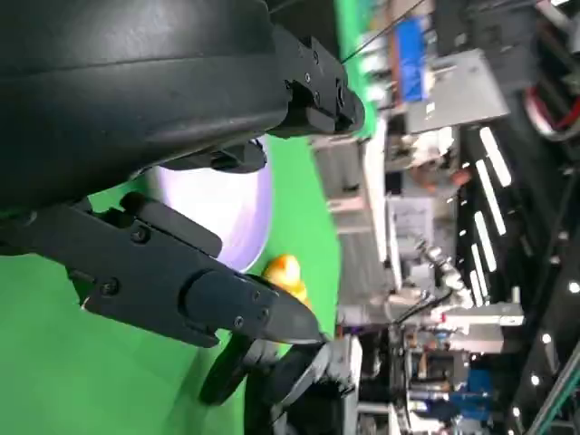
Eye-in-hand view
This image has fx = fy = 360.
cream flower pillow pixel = can't see any cream flower pillow
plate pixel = (237, 205)
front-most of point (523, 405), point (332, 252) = point (332, 252)
